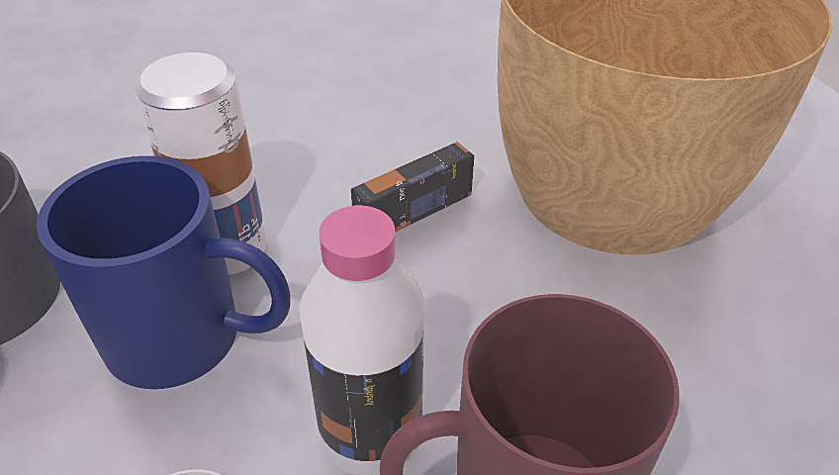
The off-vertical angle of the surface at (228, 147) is 0 degrees.
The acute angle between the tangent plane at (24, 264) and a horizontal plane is 88 degrees.
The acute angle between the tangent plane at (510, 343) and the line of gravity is 0 degrees.
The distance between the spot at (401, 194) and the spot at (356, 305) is 19.4 centimeters.
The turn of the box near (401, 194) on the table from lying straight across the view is 36 degrees.
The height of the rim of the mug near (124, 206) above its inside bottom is 9.3 centimeters.
